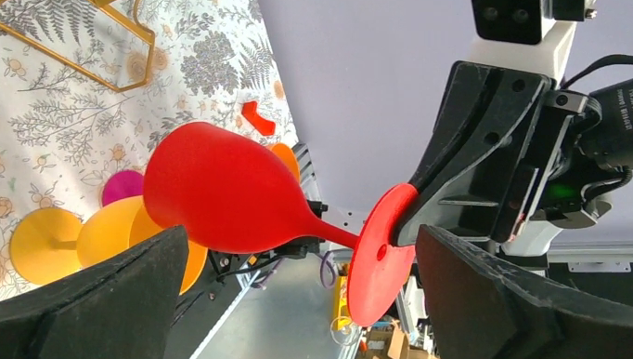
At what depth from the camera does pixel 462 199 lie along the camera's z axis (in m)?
0.230

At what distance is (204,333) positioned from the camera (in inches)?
22.22

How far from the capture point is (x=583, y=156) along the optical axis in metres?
0.295

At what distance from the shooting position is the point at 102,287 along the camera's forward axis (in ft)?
0.282

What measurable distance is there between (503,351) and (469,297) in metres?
0.019

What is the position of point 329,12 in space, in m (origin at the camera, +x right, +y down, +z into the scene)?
(0.026, -0.328, 0.789)

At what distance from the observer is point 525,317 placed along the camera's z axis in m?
0.075

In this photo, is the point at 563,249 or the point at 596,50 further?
the point at 563,249

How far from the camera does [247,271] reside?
2.160 feet

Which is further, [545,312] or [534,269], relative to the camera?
[534,269]

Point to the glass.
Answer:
(219,190)

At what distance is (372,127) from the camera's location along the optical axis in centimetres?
86.1

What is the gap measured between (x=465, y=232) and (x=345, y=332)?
0.833 meters

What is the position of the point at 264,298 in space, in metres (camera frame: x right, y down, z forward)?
(-0.094, 0.212, 0.711)

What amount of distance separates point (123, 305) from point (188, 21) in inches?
23.56

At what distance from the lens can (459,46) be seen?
738mm

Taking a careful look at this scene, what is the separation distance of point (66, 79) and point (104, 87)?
0.046 metres
